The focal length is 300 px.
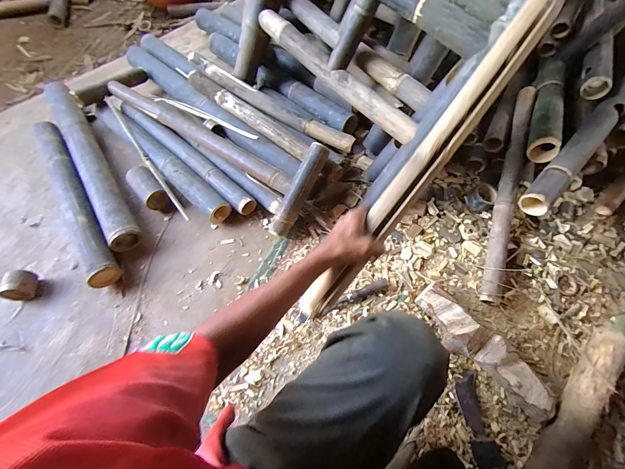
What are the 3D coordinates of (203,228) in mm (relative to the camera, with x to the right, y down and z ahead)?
(-316, -18, 858)

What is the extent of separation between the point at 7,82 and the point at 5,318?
1414 millimetres

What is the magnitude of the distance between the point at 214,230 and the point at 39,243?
0.50 metres

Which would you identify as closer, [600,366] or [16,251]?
[600,366]

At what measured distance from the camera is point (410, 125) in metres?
0.72

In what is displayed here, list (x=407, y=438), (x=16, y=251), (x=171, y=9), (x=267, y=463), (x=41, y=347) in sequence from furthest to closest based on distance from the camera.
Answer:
(x=171, y=9) > (x=16, y=251) > (x=41, y=347) > (x=407, y=438) > (x=267, y=463)

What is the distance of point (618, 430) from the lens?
622 mm

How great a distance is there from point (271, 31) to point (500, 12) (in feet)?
1.88

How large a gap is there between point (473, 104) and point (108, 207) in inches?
35.51

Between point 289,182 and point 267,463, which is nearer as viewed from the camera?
point 267,463

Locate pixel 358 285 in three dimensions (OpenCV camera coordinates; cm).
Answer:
(11.8, 13.2, 76.4)

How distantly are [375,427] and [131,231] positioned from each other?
0.76 metres

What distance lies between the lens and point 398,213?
1.686ft

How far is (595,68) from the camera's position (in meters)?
0.82

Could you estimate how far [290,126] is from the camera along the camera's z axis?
0.90 m

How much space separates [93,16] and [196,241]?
1.82m

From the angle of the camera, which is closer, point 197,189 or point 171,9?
point 197,189

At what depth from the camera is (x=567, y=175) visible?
672mm

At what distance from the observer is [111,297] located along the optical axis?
2.514 feet

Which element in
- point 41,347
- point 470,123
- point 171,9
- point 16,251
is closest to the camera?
point 470,123

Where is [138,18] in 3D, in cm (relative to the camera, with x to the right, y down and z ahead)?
(-92.7, -114.7, 158.0)

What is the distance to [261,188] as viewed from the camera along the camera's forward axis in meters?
0.85

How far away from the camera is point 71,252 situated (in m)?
0.80
